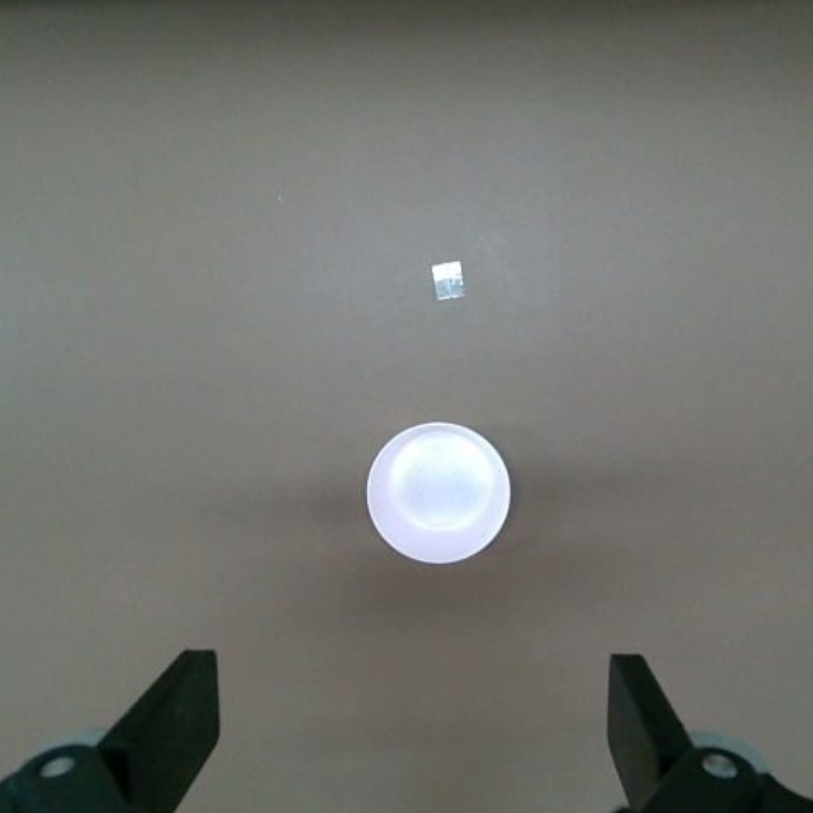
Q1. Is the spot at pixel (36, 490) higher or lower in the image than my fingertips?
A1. In the image, the spot at pixel (36, 490) appears higher than the fingertips.

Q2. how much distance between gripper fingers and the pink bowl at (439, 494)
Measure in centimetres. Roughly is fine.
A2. The pink bowl is 43 cm away.

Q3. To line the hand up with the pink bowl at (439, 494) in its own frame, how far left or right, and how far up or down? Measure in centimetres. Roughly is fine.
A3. You'd move 1 cm left and 5 cm down.

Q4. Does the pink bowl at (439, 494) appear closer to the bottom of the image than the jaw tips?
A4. No.

